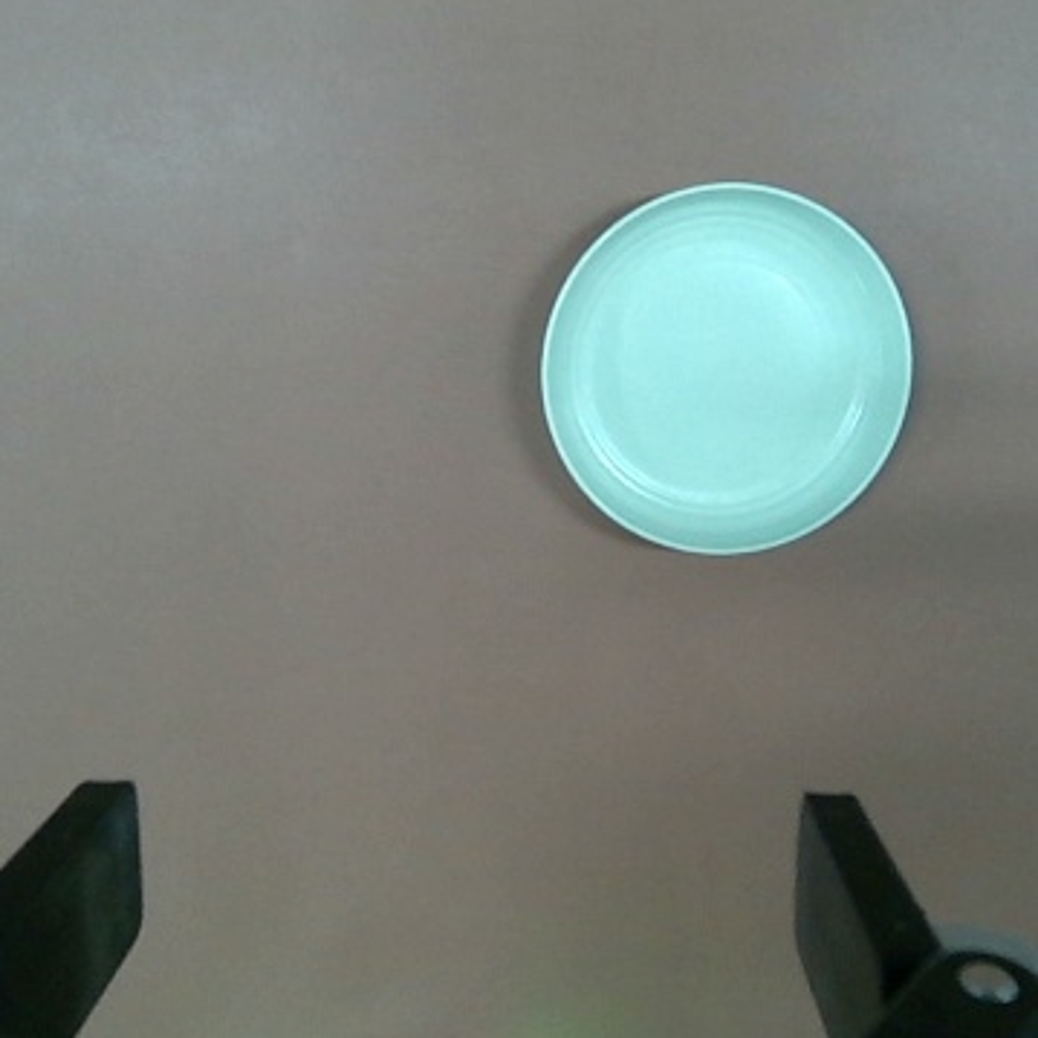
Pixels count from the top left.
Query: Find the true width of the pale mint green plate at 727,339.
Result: About 19.7 centimetres.
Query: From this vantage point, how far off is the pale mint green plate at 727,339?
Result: About 61.6 centimetres.
